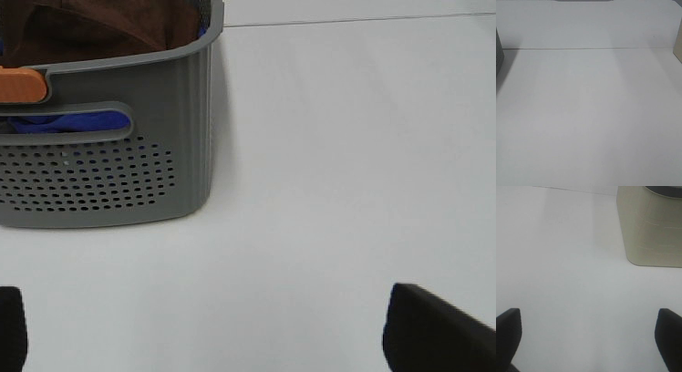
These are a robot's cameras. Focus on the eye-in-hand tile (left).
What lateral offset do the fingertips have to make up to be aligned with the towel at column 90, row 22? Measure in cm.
left by 11.0
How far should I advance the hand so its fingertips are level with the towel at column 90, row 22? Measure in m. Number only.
0.387
